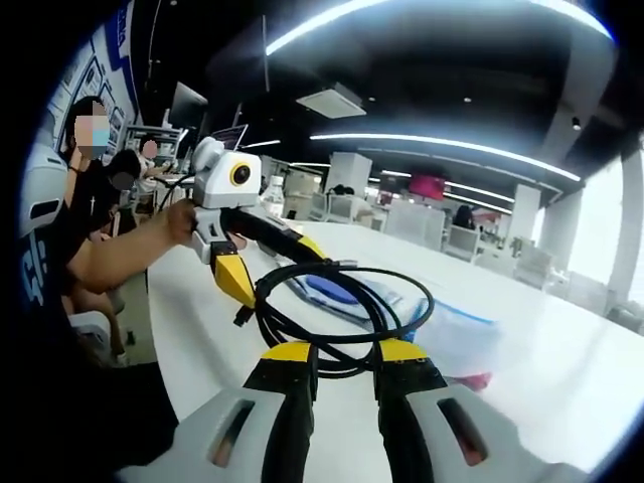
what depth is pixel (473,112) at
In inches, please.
Around 91.2 in
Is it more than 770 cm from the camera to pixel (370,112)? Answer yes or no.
No
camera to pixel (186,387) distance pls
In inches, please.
Around 4.3 in
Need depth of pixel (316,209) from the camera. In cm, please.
Around 370.0 cm
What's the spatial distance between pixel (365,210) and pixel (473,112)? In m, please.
Around 2.499 m
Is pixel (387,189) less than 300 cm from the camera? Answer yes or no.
No
